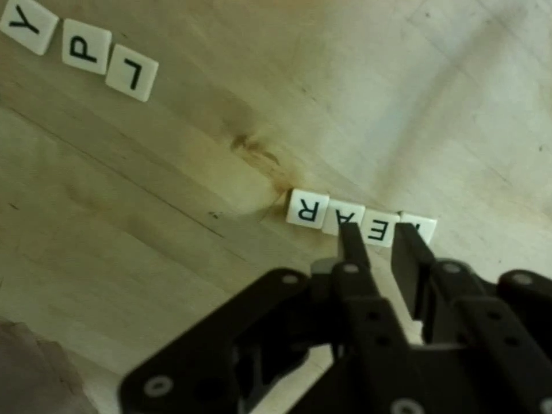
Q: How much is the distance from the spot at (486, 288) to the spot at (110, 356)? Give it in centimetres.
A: 22.6 centimetres
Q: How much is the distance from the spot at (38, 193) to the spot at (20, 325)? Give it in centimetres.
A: 9.0 centimetres
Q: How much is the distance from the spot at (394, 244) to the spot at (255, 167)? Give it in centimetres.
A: 7.7 centimetres
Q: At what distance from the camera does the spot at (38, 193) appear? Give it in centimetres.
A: 21.9 centimetres
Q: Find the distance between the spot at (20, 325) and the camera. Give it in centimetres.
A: 25.6 centimetres
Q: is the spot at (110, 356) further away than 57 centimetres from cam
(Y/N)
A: N
